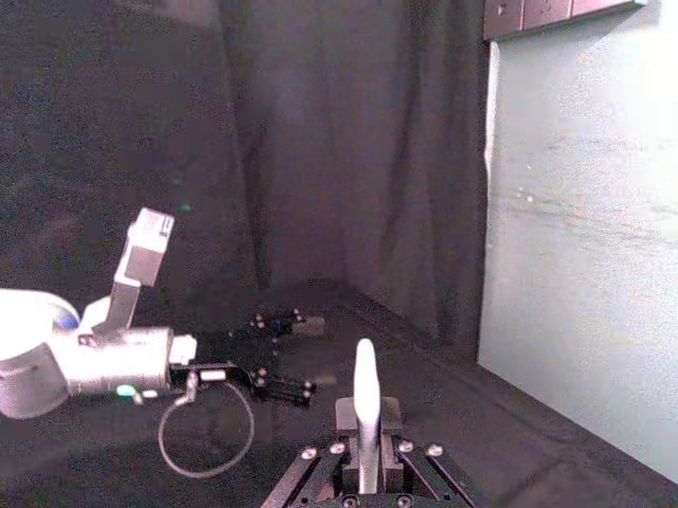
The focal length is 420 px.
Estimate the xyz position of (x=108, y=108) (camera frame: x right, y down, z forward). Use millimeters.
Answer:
(-346, -220, 622)

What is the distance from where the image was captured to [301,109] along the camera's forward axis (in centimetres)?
71.0

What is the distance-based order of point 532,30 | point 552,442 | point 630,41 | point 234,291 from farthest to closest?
1. point 234,291
2. point 532,30
3. point 630,41
4. point 552,442

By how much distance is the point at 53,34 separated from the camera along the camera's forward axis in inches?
22.69

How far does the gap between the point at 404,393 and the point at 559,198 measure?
0.457 m

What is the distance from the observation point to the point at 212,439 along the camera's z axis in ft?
1.460

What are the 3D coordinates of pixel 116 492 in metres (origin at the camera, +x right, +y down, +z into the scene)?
(-0.209, 0.224, 0.388)

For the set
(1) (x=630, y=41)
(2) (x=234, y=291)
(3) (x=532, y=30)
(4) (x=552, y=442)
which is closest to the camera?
(4) (x=552, y=442)

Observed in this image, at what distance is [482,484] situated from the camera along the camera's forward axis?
1.302 feet

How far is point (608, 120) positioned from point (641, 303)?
28.9 centimetres

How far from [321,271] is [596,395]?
0.558 meters

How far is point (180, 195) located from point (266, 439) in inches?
16.90

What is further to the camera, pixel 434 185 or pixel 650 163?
pixel 434 185

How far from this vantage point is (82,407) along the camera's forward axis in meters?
0.500

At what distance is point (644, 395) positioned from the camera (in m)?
0.681

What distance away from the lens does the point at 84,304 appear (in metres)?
0.699

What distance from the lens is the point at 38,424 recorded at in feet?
1.568

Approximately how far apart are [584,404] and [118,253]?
886 millimetres

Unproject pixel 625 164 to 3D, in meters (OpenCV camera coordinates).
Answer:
(0.430, -0.136, 0.620)

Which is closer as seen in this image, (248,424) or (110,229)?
(248,424)

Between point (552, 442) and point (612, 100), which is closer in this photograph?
point (552, 442)

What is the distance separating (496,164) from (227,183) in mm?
519

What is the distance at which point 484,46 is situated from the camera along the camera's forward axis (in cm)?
72.6
